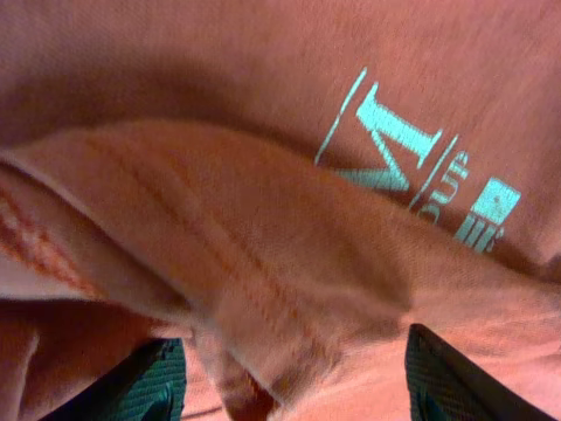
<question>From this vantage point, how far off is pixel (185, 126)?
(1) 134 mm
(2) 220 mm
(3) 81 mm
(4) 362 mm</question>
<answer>(3)</answer>
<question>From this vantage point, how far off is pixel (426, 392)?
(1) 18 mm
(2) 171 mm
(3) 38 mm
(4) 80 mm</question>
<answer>(4)</answer>
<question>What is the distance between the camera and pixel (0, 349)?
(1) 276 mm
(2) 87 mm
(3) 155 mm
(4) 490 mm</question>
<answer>(2)</answer>
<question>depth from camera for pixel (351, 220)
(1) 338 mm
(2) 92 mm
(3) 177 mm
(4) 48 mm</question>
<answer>(2)</answer>
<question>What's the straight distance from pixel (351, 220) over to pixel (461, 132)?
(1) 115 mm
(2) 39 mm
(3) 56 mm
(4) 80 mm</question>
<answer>(2)</answer>
